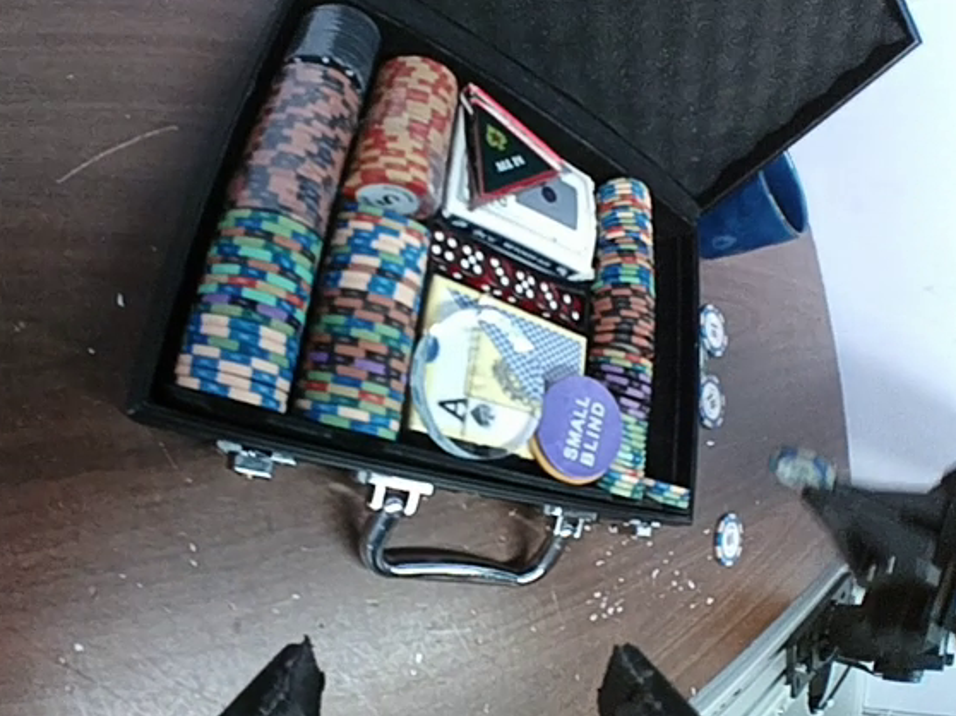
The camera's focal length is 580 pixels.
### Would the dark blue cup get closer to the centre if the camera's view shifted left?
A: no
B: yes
A: no

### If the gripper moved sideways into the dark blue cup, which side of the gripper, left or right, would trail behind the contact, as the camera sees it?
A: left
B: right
A: left

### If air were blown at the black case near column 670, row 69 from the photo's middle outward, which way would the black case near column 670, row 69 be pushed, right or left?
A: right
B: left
A: right

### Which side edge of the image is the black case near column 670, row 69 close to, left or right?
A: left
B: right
B: right

